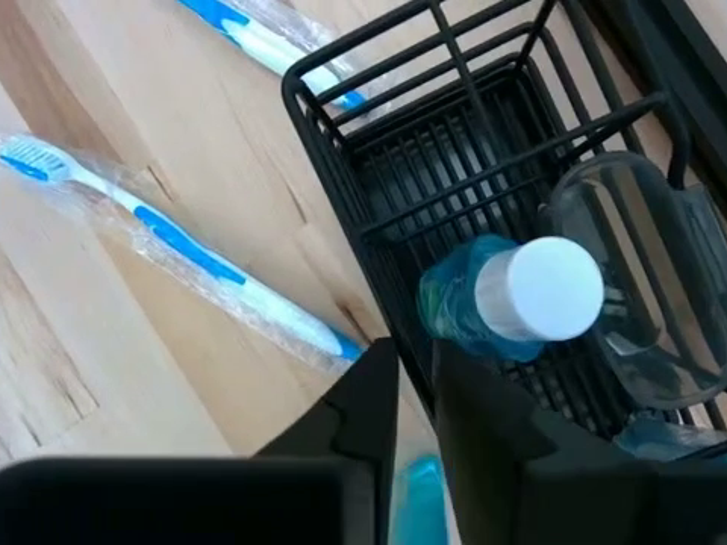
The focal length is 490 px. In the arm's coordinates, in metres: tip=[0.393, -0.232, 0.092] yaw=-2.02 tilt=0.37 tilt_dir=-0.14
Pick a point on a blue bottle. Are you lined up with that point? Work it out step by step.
Blue bottle: pixel (511, 295)
Where the gripper would land: (421, 315)
Offset right in the picture ≈ 0.020 m
Offset up in the picture ≈ 0.014 m
Picture right, in the arm's axes = (cos(yaw), sin(yaw)) = (cos(-2.02), sin(-2.02)) = (-0.434, -0.901)
Picture up, in the arm's axes = (-sin(yaw), cos(yaw)) = (0.901, -0.434)
Move = offset right × picture right + offset up × picture up = 0.020 × (-0.434, -0.901) + 0.014 × (0.901, -0.434) = (0.004, -0.024) m
Goal = tip + move = (0.393, -0.232) + (0.004, -0.024) = (0.397, -0.256) m
Length of the move = √(0.004² + (-0.024)²) = 0.024 m
Lined up (within 0.02 m)? 0.024 ≥ 0.02, so no
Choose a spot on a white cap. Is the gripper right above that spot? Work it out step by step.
White cap: pixel (538, 280)
Where the gripper would land: (421, 315)
Offset right in the picture ≈ 0.025 m
Offset up in the picture ≈ 0.017 m
Picture right, in the arm's axes = (cos(yaw), sin(yaw)) = (cos(-2.02), sin(-2.02)) = (-0.434, -0.901)
Picture up, in the arm's axes = (-sin(yaw), cos(yaw)) = (0.901, -0.434)
Move = offset right × picture right + offset up × picture up = 0.025 × (-0.434, -0.901) + 0.017 × (0.901, -0.434) = (0.004, -0.030) m
Goal = tip + move = (0.393, -0.232) + (0.004, -0.030) = (0.397, -0.262) m
Length of the move = √(0.004² + (-0.030)²) = 0.030 m
Lined up (within 0.02 m)? 0.030 ≥ 0.02, so no
